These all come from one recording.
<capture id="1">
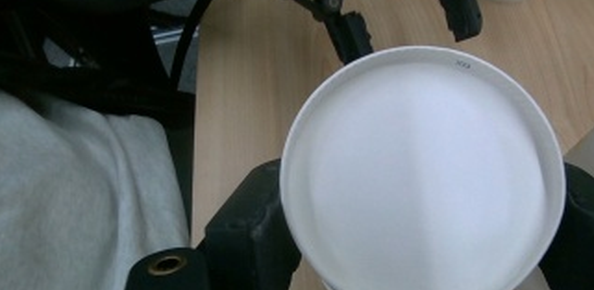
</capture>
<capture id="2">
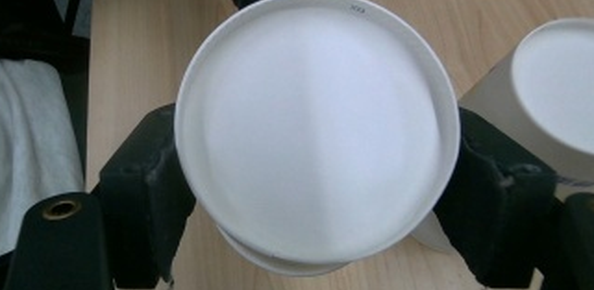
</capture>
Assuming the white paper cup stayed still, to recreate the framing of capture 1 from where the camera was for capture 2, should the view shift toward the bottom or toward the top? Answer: toward the top
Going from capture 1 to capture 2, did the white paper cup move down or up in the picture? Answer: up
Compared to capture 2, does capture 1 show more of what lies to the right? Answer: no
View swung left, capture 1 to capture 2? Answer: no
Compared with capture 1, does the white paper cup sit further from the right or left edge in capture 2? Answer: right
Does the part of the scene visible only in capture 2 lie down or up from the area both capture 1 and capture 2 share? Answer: down
